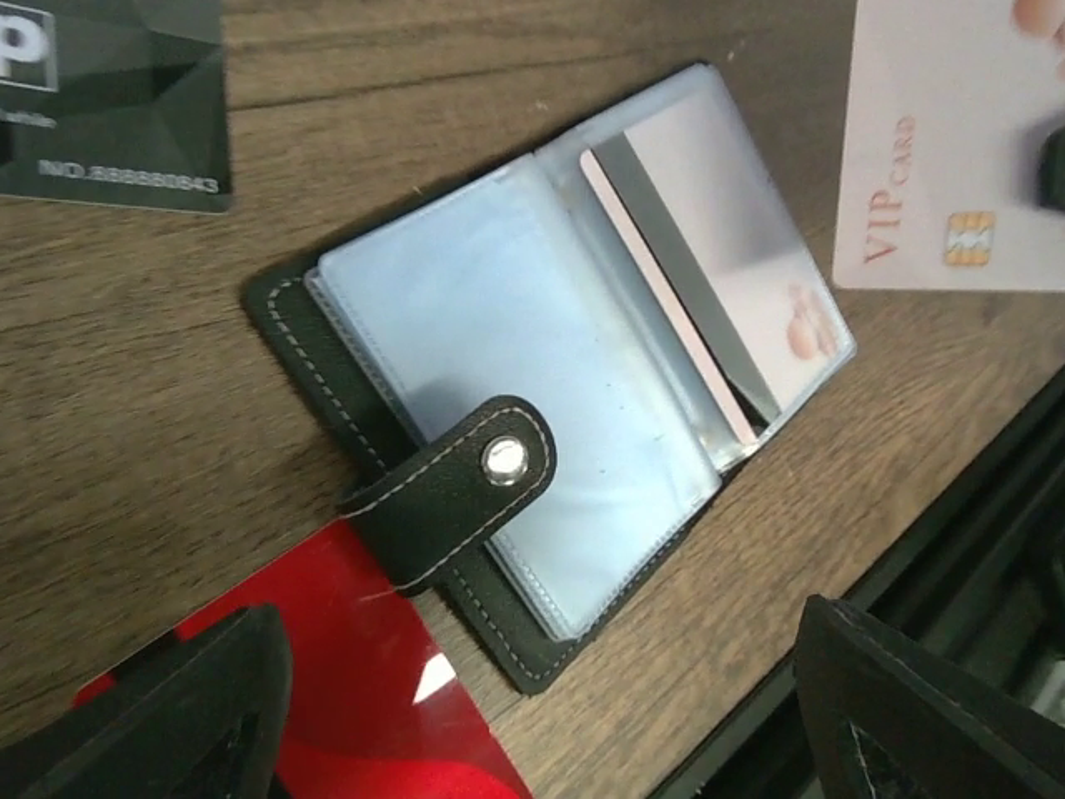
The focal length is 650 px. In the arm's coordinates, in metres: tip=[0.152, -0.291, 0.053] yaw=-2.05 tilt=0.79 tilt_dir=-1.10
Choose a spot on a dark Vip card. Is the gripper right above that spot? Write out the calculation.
Dark Vip card: pixel (112, 84)
Where the gripper would land: (428, 609)
Offset right in the image ≈ -0.065 m
Offset up in the image ≈ 0.096 m
Image right, in the arm's axes = (cos(yaw), sin(yaw)) = (cos(-2.05), sin(-2.05)) = (-0.461, -0.887)
Image up, in the arm's axes = (-sin(yaw), cos(yaw)) = (0.887, -0.461)
Move = offset right × image right + offset up × image up = -0.065 × (-0.461, -0.887) + 0.096 × (0.887, -0.461) = (0.115, 0.013) m
Target = tip + move = (0.152, -0.291) + (0.115, 0.013) = (0.267, -0.278) m
Distance to move = √(0.115² + 0.013²) = 0.116 m
Lined up (within 0.02 m)? 0.116 ≥ 0.02, so no
